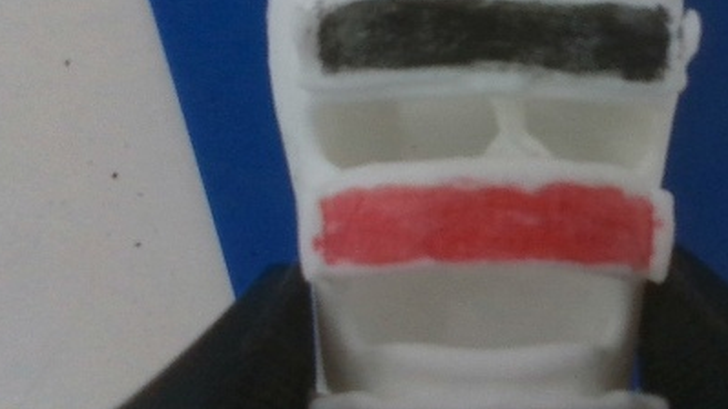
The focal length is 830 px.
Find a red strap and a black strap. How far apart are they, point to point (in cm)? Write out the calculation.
Red strap: at (489, 227), depth ≈ 8.9 cm
Black strap: at (493, 35), depth ≈ 9.1 cm
Offset across the image ≈ 2.1 cm
Depth offset = 9.1 − 8.9 = 0.2 cm
Straight-line distance = √(offset across the image² + depth offset²) = √(2.1² + 0.2²) = 2.1 cm
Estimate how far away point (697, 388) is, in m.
0.10
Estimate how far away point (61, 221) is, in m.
0.14
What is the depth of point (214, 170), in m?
0.14
